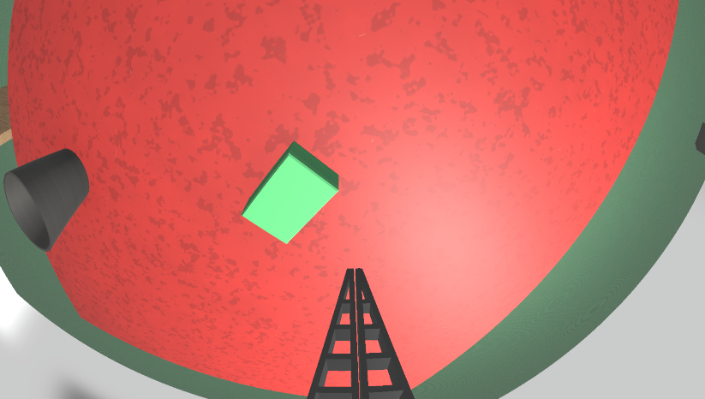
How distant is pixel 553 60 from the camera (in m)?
0.149

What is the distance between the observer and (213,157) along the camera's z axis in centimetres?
18.0

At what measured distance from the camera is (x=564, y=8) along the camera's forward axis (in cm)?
12.5

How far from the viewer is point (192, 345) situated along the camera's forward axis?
333 mm

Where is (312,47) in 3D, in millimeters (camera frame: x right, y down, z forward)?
(-25, -94, 147)

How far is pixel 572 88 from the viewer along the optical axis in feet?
0.524

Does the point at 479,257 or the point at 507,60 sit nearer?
the point at 507,60

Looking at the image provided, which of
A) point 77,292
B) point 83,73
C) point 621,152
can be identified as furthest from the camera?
point 77,292

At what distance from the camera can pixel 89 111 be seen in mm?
145

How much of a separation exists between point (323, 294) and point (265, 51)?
226 mm

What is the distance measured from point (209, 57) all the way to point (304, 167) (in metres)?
0.100

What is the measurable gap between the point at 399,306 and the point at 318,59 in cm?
25.5

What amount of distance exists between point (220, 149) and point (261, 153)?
0.103 ft

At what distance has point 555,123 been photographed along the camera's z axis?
0.177 meters

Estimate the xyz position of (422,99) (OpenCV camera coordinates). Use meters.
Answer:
(0.046, -0.067, 0.168)

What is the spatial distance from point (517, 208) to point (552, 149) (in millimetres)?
64

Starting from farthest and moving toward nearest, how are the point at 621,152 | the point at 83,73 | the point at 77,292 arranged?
the point at 77,292
the point at 621,152
the point at 83,73

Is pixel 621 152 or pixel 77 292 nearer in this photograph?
pixel 621 152

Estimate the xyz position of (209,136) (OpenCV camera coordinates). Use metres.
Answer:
(-0.103, -0.045, 0.172)

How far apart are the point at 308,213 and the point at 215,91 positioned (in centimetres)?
10.6

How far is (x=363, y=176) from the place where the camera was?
196mm

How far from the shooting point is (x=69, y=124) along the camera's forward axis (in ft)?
0.479

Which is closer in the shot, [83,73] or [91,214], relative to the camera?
[83,73]
